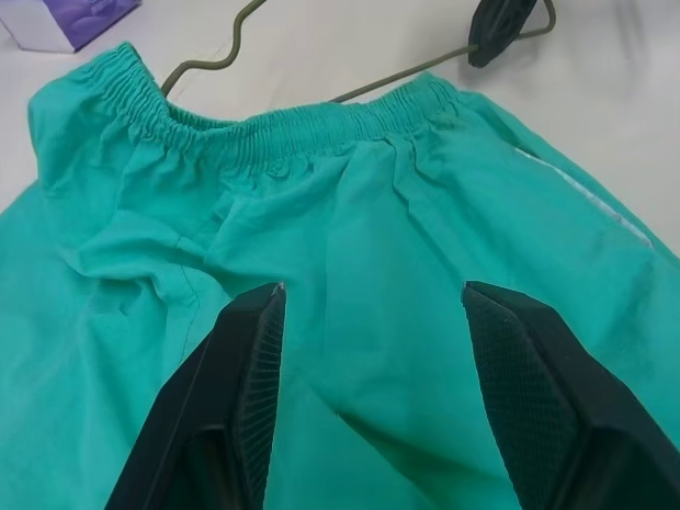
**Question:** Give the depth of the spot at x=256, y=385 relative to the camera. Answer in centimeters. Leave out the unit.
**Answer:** 7.1

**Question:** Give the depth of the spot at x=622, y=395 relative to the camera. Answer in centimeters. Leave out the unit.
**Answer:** 6.2

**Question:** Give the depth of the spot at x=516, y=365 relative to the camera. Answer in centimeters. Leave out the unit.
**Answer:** 7.6

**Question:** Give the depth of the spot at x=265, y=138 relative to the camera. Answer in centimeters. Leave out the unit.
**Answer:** 22.3

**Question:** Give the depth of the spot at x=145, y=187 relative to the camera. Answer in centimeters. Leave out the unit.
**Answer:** 21.5

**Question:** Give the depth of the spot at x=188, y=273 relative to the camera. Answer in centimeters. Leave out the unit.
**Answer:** 19.1

